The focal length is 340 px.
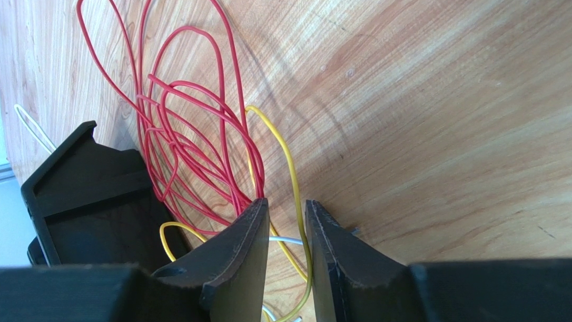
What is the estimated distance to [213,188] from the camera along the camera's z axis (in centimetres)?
20.2

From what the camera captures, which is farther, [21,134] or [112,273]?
[21,134]

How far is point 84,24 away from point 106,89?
52 mm

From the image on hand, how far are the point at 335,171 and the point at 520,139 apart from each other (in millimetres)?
65

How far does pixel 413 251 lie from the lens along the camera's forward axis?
122 millimetres

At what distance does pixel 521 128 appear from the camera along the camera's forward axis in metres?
0.089

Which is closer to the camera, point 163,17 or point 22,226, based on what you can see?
point 163,17

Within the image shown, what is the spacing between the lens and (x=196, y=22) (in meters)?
0.173

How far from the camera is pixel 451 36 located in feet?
0.311

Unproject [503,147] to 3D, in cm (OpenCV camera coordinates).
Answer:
(6.1, -0.4, 9.3)

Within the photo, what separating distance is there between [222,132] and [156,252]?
109 millimetres

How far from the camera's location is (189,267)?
76mm

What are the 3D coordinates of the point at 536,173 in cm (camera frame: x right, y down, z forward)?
(6.7, 0.3, 8.9)

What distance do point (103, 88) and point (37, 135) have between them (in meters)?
0.315

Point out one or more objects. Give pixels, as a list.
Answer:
- yellow cable (288, 157)

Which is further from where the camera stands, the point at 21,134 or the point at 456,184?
the point at 21,134

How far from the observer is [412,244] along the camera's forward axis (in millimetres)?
122

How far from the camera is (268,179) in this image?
0.549 feet
